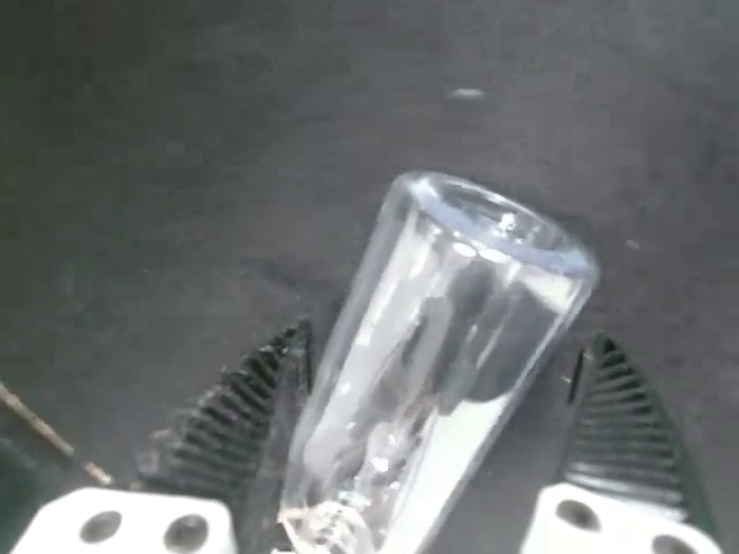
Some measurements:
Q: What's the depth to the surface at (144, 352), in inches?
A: Approx. 5.4 inches
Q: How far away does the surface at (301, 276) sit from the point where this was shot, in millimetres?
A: Approx. 125 millimetres
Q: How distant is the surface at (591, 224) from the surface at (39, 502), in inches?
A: Approx. 7.0 inches
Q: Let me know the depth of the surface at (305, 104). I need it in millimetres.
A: Approx. 107 millimetres
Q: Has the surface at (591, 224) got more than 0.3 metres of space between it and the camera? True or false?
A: False
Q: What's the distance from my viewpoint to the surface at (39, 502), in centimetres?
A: Approx. 16.2 centimetres
